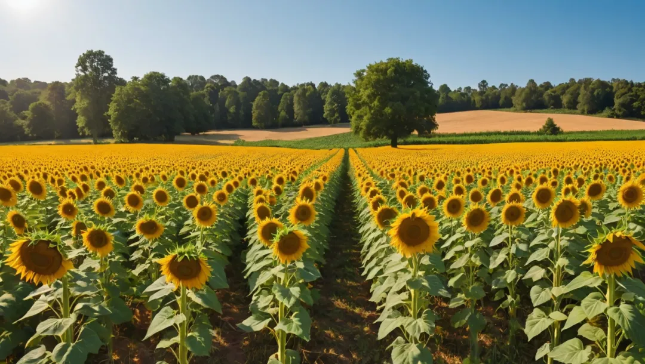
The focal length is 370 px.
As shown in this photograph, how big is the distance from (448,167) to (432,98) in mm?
41551

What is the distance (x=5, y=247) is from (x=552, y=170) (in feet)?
43.1

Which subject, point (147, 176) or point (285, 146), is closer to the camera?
point (147, 176)

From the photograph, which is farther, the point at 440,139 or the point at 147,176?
the point at 440,139

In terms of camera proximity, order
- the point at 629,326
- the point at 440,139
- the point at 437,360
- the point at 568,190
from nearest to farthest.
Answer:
the point at 629,326, the point at 437,360, the point at 568,190, the point at 440,139

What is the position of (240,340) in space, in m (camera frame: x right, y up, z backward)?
(-1.15, -2.23, -5.13)

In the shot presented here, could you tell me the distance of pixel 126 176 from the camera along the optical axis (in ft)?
38.9

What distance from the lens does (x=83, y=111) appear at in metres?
68.1

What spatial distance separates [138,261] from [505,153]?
2970cm

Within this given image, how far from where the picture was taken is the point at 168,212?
7.19 m

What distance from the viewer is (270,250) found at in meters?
4.72

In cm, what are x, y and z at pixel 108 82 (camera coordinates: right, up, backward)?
(-4399, 2061, -7525)

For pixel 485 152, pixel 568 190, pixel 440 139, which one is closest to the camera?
pixel 568 190

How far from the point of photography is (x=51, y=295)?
3.60 metres

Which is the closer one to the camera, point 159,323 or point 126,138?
point 159,323

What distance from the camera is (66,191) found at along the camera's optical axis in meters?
8.22

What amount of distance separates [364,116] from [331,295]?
158ft

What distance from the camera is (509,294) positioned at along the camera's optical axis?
5305 millimetres

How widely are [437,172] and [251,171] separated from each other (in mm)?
7013

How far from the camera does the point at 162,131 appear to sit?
70.9 meters

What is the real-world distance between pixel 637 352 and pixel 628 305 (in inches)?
18.4

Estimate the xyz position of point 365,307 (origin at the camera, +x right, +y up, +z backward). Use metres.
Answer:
(0.72, -2.11, -6.16)

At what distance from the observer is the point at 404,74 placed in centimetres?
5612
